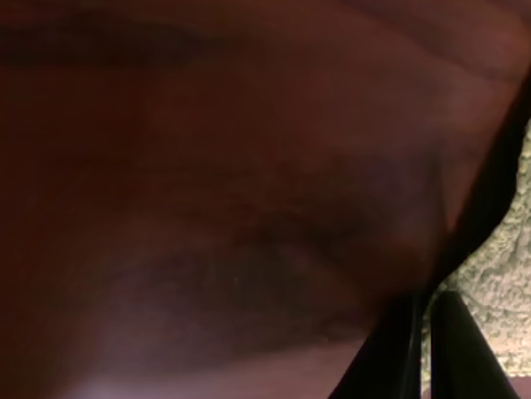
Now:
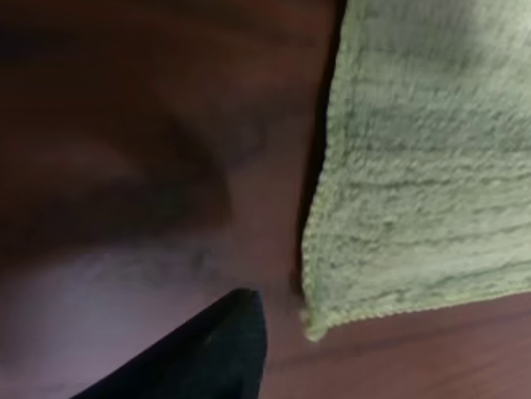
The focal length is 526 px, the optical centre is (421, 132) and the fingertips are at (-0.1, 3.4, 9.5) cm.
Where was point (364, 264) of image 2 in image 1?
[500, 331]
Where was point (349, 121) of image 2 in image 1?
out of view
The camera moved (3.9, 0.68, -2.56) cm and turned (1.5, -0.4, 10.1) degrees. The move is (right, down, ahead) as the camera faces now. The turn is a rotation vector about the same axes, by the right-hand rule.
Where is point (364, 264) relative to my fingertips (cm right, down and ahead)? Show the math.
In image 1: (500, 331)
Lens distortion: small
With the camera's turn undone = (500, 331) rotated by (-1.5, 0.4, -10.1) degrees = (540, 330)
Shift in x = 540 - 364 = 176 px
Pixels from centre = 540 - 421 = 119 px
Depth = (focal length * move right - pixels from centre * move ahead) / shift = (526 * 3.9 - 119 * (-2.56)) / 176 = (2051.4 - (-304.64)) / 176 = 2356.04 / 176 = 13.4 cm
Right of the camera = (x - centre x) * depth / focal length = (364 - 421) * 13.4 / 526 = -1.5 cm
Down from the camera = (y - centre y) * depth / focal length = (264 - 132) * 13.4 / 526 = 3.4 cm
Offset = (right, down, depth) - fingertips = (-1.5, 3.4, 13.4) - (-0.1, 3.4, 9.5) = (-1.4, 0.0, 3.9) cm
Would closing now pinch that exact spot? no
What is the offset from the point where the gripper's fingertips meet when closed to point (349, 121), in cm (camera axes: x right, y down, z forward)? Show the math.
In image 1: out of view, so can't triangulate
Depth by eye ≈ 11.9 cm
Right of the camera = (x - centre x) * depth / focal length = (349 - 421) * 11.9 / 526 = -1.6 cm
Down from the camera = (y - centre y) * depth / focal length = (121 - 132) * 11.9 / 526 = -0.2 cm
Offset = (right, down, depth) - fingertips = (-1.6, -0.2, 11.9) - (-0.1, 3.4, 9.5) = (-1.5, -3.6, 2.4) cm
Would closing now pinch that exact spot? no
